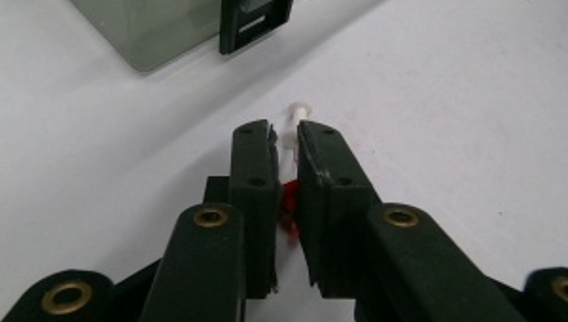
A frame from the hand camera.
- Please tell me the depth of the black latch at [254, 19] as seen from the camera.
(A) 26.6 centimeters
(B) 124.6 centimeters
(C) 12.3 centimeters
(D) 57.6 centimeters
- C
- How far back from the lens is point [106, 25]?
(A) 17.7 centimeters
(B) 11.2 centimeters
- B
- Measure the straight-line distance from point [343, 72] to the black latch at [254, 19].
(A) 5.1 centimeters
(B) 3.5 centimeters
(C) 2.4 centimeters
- B
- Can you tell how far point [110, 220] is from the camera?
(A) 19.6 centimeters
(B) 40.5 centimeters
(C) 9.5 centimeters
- C
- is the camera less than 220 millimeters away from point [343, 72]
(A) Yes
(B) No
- A
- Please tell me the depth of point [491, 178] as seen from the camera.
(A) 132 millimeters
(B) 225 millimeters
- A
